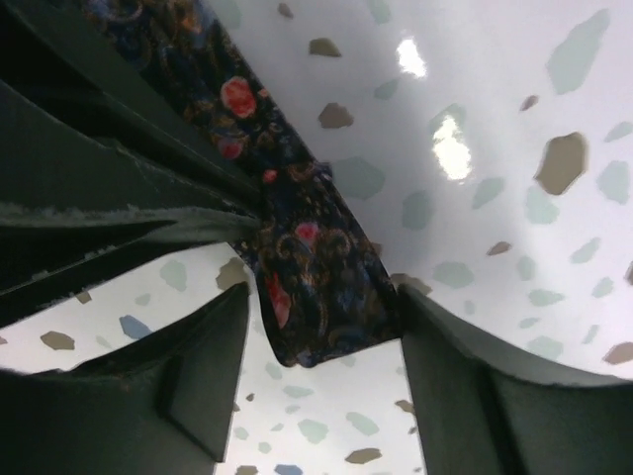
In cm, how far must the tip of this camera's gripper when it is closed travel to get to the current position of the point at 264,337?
4.3

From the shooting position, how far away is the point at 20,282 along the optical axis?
79 mm

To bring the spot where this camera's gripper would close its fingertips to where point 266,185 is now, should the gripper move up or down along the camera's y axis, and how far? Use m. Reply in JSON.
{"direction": "up", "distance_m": 0.037}

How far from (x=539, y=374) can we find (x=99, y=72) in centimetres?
9.3

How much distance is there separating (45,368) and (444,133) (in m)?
0.214

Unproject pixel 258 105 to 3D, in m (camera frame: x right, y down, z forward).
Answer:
(-0.020, -0.043, 0.121)

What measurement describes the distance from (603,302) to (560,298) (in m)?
0.018

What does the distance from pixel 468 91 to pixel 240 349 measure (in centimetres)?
11.0

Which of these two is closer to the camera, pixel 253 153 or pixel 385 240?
pixel 253 153

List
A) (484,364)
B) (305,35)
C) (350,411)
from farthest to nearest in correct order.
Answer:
(350,411) → (305,35) → (484,364)

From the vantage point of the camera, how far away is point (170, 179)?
8.4 cm

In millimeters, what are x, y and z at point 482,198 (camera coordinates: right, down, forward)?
(56, -16, 137)

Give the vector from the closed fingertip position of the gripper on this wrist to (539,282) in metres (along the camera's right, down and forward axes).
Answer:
(0.086, -0.003, 0.003)

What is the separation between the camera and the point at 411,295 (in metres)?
0.124

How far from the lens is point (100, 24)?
10.5 cm

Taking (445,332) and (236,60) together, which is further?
(236,60)

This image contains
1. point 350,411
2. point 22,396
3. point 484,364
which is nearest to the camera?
point 22,396

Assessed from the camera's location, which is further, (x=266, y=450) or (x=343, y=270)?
(x=266, y=450)

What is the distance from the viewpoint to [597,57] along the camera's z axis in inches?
4.49

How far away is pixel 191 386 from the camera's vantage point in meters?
0.082

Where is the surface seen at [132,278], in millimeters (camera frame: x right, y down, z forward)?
(-81, 15, 163)

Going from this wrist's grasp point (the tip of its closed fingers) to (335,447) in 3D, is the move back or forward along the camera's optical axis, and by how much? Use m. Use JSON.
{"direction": "forward", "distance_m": 0.060}

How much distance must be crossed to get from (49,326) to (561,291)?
22.4 centimetres

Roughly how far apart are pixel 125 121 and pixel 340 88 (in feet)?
0.224

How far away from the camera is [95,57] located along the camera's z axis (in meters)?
0.071

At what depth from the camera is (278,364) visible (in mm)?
182

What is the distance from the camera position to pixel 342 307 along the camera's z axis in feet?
0.416
